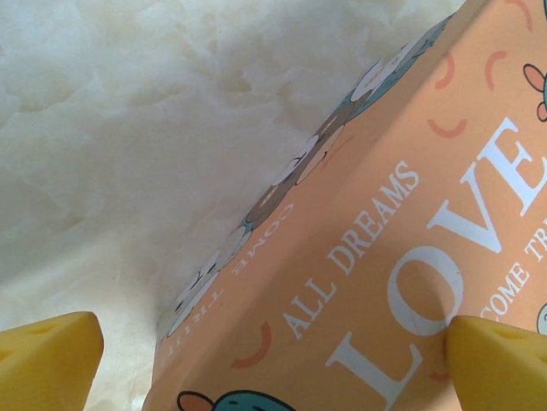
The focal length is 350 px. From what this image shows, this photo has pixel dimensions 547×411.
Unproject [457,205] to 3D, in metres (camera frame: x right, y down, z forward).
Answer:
(0.049, 0.000, 0.092)

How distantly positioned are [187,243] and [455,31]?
0.117 metres

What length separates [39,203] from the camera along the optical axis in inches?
4.95

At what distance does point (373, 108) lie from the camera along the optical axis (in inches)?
4.21

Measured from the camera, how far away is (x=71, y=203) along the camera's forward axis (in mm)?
129

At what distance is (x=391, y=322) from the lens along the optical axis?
0.087m

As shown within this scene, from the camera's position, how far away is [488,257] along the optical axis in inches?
3.77

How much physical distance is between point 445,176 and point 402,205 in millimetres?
15

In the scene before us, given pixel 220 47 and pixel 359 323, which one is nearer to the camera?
pixel 359 323

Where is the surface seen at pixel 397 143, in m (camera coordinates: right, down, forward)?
(0.031, -0.016, 0.087)

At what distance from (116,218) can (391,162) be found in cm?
10.4

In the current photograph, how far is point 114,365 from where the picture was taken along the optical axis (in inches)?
5.33

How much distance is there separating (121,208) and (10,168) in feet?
0.133

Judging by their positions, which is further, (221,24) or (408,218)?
(221,24)

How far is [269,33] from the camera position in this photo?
5.86 inches

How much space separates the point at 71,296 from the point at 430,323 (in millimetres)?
126

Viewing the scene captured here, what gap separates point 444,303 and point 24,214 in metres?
0.143

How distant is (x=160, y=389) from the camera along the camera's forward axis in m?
0.079

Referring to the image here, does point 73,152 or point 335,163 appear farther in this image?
point 73,152

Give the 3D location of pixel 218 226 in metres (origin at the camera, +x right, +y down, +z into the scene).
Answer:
(-0.023, 0.009, 0.145)

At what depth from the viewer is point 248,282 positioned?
0.084 m
